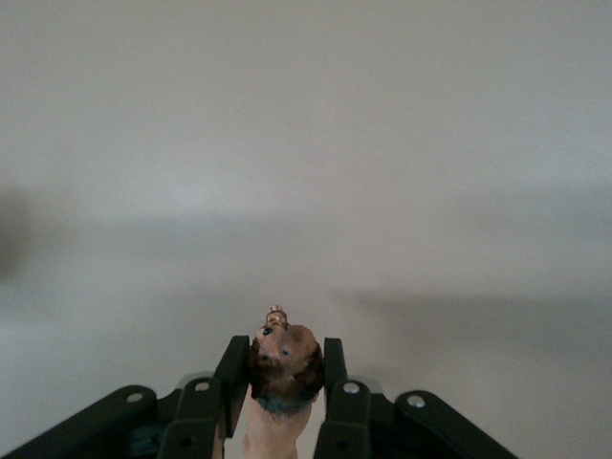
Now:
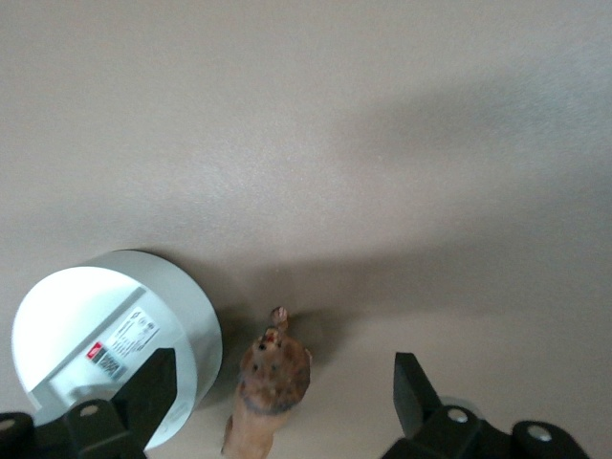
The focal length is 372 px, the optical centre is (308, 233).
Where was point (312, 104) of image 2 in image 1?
[41, 94]
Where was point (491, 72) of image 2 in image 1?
[134, 90]
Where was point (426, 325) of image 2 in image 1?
[91, 253]
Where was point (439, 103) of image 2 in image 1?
[107, 105]
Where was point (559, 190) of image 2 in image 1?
[168, 173]
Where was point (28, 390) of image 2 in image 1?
out of view
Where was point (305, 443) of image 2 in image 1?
[17, 329]
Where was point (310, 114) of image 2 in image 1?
[39, 99]
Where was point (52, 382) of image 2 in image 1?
out of view
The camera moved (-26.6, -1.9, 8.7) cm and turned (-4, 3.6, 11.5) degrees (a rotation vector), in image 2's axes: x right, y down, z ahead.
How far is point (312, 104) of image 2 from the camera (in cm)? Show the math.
Match in image 1: (41, 94)
Lens distortion: small
With the camera's turn undone = (41, 94) rotated by (4, -3.6, -11.5) degrees = (-31, 119)
Parallax in x = -31 − 312 = -343 px
Pixels from centre = -31 − 308 = -339 px
Depth = (focal length × move right − pixels from centre × move ahead) / parallax = (372 × (-26.6) − (-339) × 8.7) / (-343) = (-9895.2 − (-2949.3)) / (-343) = -6945.9 / (-343) = 20.3 cm
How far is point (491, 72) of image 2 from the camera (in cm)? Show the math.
Match in image 1: (134, 90)
Lens distortion: small
With the camera's turn undone = (134, 90) rotated by (4, -3.6, -11.5) degrees = (70, 97)
Parallax in x = 70 − 491 = -421 px
Pixels from centre = 70 − 308 = -238 px
Depth = (focal length × move right − pixels from centre × move ahead) / parallax = (372 × (-26.6) − (-238) × 8.7) / (-421) = (-9895.2 − (-2070.6)) / (-421) = -7824.6 / (-421) = 18.6 cm
